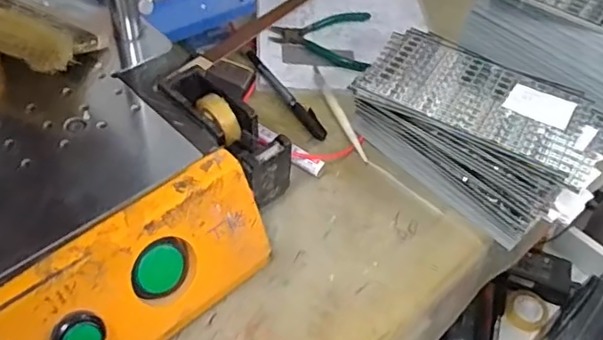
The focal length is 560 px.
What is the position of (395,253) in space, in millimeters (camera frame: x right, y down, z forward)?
(80, 71, 475)

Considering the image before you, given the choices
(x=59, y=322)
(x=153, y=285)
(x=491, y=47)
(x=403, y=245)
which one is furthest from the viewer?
(x=491, y=47)

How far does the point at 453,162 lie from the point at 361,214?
95 millimetres

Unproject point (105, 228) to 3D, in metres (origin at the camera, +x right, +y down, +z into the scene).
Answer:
(-0.128, 0.038, 0.363)

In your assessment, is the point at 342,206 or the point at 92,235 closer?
the point at 92,235

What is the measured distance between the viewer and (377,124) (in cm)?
53.9

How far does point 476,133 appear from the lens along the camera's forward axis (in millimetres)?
479

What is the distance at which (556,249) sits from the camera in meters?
0.71

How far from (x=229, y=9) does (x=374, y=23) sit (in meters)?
0.18

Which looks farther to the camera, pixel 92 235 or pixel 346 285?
pixel 346 285

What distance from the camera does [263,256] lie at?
17.53 inches

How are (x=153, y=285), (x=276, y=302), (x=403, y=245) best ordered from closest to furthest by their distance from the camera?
(x=153, y=285) → (x=276, y=302) → (x=403, y=245)

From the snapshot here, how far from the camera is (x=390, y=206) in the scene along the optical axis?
509 mm

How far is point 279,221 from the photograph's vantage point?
488 millimetres

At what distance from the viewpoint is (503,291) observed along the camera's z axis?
2.280 ft

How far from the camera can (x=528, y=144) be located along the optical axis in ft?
1.55

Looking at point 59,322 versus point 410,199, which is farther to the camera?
point 410,199

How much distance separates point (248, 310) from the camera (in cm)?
42.9

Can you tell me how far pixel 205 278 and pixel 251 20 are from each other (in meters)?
0.36

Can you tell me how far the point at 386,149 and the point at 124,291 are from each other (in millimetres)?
281

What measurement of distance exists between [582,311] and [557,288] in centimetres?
11.7

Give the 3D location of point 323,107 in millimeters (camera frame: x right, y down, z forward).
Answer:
(23, -65, 582)

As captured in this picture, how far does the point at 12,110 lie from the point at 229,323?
0.26 metres
